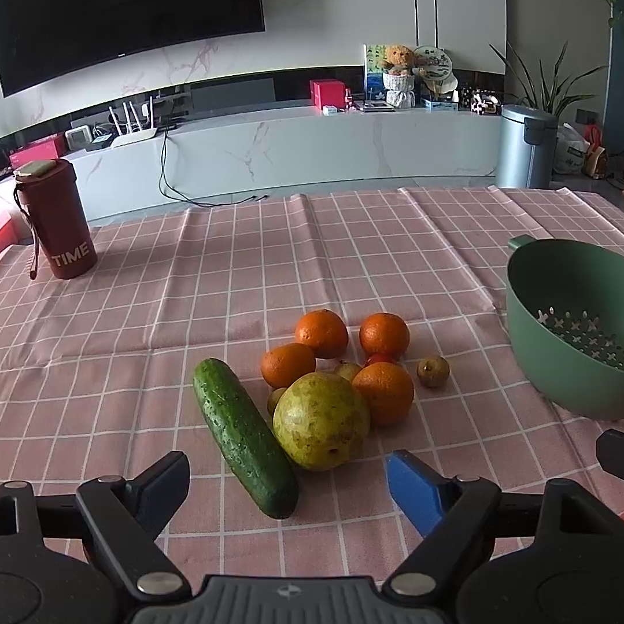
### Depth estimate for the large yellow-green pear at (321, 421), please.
It's about 0.263 m away.

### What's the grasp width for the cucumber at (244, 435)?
roughly 0.038 m

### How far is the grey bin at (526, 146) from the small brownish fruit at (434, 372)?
About 1.576 m apart.

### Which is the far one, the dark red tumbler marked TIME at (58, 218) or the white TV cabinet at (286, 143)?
I'd go with the white TV cabinet.

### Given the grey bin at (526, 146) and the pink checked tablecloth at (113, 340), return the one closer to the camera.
The pink checked tablecloth is closer to the camera.

